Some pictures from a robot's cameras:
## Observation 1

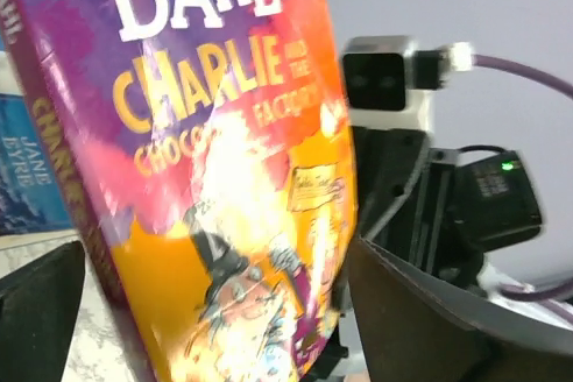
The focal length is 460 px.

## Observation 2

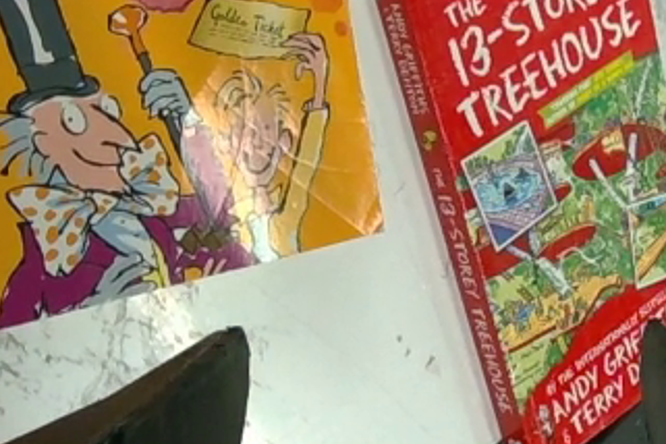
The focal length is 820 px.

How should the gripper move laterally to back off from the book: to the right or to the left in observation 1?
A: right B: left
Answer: A
